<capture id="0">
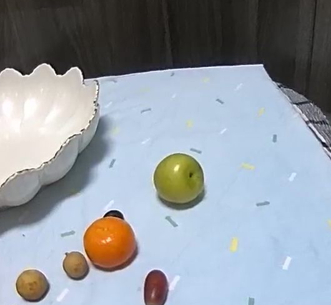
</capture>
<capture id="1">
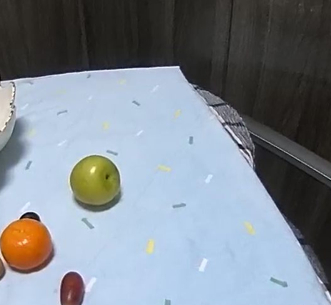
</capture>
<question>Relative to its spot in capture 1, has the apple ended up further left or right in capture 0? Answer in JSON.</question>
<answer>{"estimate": "right"}</answer>
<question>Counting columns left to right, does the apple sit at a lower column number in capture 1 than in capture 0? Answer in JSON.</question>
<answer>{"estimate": "yes"}</answer>
